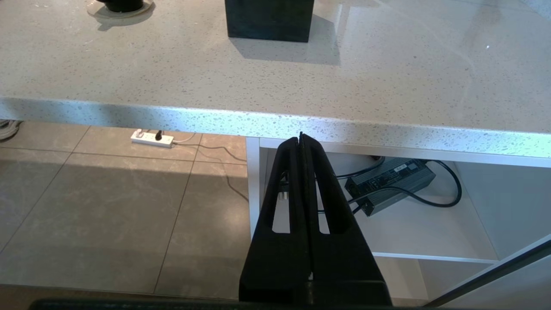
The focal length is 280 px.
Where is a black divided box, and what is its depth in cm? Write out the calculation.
Position in the image: (268, 20)
Endpoints: (227, 21), (311, 21)
Apparent size = 311 − 227 = 84 px
Physical size ≈ 12.0 cm
Distance = focal length × physical size / apparent size = 280 × 12.0 / 84 = 40.0 cm
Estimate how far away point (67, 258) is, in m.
1.065
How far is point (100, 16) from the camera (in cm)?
42.3
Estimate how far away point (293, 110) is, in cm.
31.1
